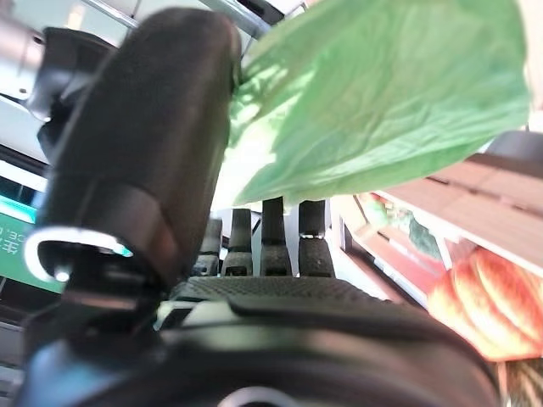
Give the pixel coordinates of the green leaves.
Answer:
[382,102]

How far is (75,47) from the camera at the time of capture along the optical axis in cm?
17.1

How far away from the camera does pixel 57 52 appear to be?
167 millimetres
